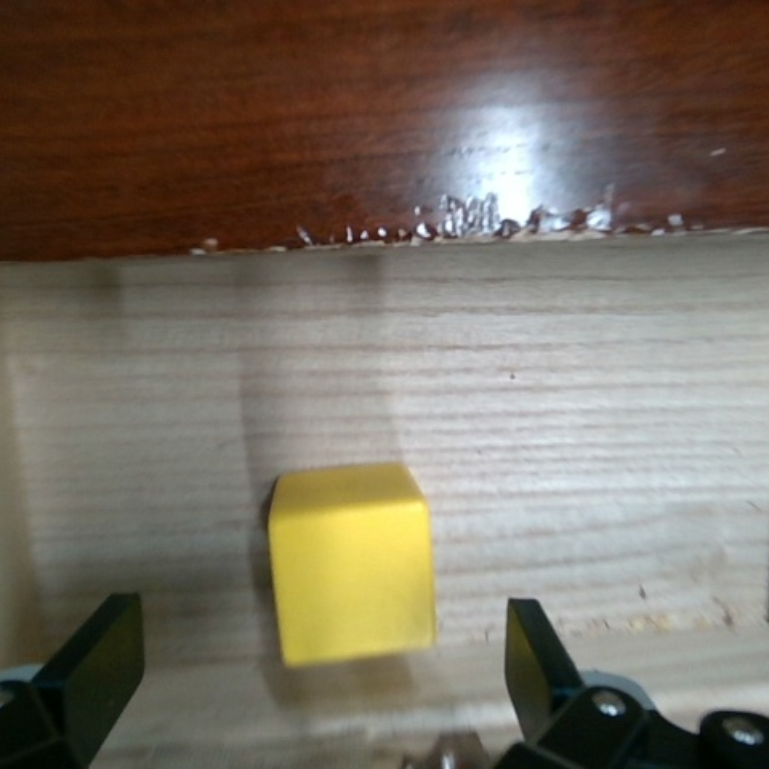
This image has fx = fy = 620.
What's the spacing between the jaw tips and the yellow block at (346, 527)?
3 cm

